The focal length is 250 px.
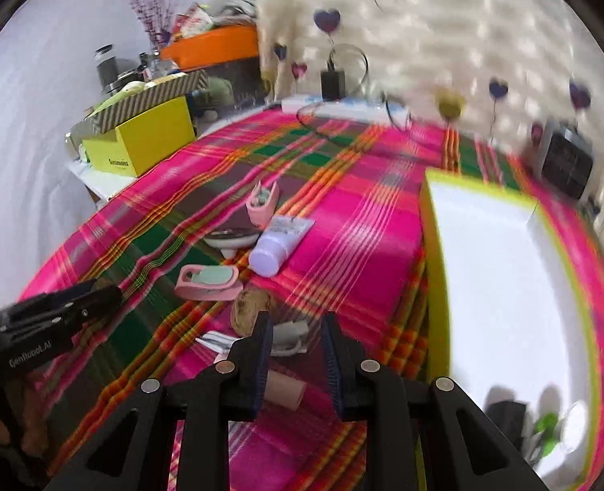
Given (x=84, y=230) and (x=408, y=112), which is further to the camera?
(x=408, y=112)

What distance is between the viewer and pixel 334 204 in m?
0.230

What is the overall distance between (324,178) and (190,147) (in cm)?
26.0

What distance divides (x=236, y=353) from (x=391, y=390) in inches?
2.24

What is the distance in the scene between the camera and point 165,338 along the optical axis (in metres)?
0.143

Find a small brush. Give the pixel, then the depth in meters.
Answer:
[230,239], 0.176 meters

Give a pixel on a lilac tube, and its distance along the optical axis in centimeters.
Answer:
(278,247), 16.9 centimeters

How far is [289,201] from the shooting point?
0.239 m

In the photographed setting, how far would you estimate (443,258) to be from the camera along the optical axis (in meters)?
0.135

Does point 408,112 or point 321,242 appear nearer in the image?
point 321,242

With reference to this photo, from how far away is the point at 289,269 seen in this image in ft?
0.590

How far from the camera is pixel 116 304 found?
151 millimetres

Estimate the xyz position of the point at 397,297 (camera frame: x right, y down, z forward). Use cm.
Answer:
(6.5, 3.4, 15.7)

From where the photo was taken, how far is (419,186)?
0.816ft

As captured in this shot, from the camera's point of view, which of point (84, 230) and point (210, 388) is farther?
point (84, 230)

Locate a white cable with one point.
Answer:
[289, 335]

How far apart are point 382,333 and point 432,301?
0.040 metres

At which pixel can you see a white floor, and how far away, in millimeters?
(494,269), 164 millimeters

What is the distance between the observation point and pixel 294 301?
0.529 feet

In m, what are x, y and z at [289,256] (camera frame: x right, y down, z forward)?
(-0.009, 0.008, 0.189)
